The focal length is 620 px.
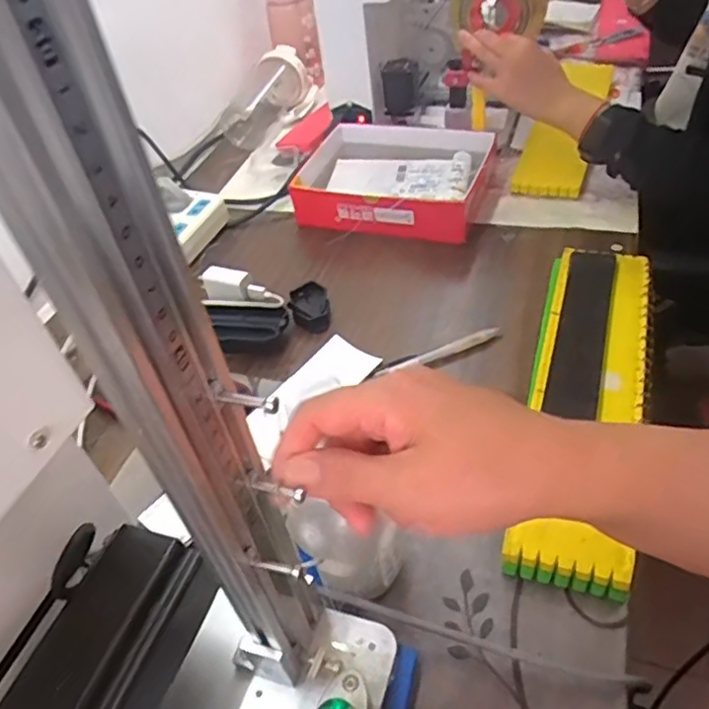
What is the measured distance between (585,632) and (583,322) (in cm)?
24.8

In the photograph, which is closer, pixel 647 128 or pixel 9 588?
pixel 9 588

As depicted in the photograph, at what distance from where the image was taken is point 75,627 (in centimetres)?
32.2

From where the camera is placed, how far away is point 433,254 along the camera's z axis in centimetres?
68.5

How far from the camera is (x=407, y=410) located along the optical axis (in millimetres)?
264

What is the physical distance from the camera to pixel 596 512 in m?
0.267

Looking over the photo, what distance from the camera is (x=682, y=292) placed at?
0.711m

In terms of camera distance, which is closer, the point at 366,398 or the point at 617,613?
the point at 366,398

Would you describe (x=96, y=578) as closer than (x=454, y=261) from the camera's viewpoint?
Yes

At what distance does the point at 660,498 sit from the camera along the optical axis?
26.6 centimetres

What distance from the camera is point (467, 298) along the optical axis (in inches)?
24.14

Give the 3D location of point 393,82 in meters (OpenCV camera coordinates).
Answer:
(0.050, -0.349, 0.797)

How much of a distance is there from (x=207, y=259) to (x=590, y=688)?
578 mm

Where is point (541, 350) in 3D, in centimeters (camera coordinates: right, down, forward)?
(16.0, -0.4, 53.3)

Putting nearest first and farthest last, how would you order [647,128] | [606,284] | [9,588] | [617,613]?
[9,588] → [617,613] → [606,284] → [647,128]

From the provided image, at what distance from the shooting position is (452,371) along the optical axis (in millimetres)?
568

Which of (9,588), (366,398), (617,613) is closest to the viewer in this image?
(366,398)

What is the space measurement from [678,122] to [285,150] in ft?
1.633

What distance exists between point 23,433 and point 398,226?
501mm

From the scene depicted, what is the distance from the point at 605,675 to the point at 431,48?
31.32 inches

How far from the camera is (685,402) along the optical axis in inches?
28.11

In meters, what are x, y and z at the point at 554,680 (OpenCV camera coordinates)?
(0.120, 0.196, 0.373)

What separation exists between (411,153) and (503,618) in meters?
0.573
